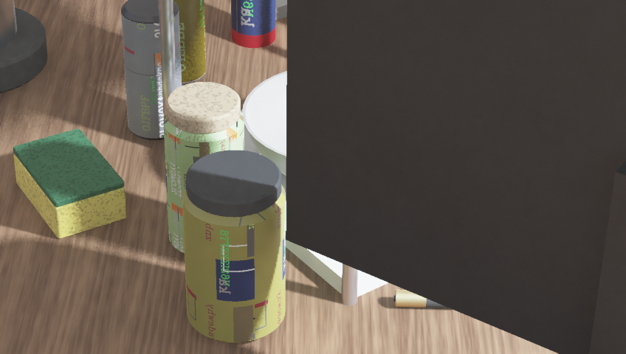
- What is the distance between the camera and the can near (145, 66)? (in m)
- 1.5 m.
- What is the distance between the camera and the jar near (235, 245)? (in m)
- 1.2 m.
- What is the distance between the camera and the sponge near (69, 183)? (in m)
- 1.4 m.
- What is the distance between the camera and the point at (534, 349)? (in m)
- 1.3 m.
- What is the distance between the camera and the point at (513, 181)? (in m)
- 1.1 m.
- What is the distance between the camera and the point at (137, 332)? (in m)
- 1.3 m.
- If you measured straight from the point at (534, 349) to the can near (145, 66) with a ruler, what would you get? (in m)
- 0.5 m.
